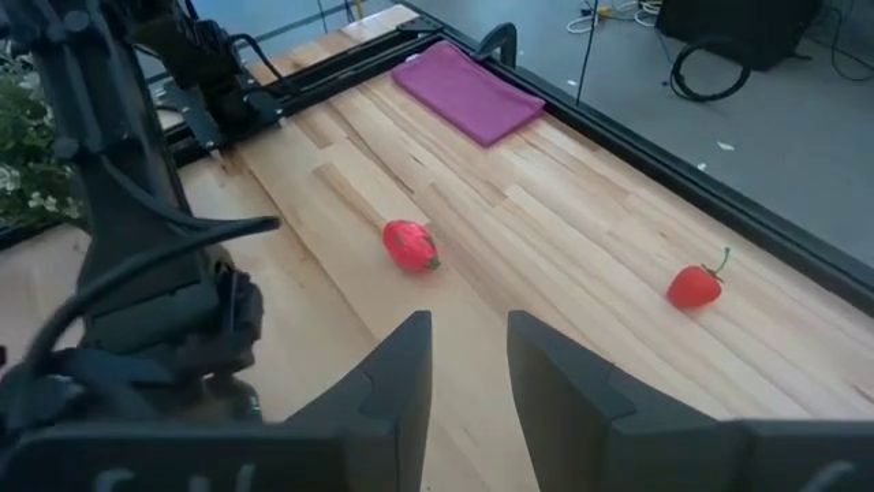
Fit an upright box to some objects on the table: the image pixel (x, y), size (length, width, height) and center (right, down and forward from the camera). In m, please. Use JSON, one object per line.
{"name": "red strawberry", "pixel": [698, 286], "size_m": [0.059, 0.036, 0.034], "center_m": [0.261, 0.042, 0.439]}
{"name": "red strawberry", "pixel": [410, 245], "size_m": [0.059, 0.043, 0.045], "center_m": [-0.028, 0.006, 0.478]}

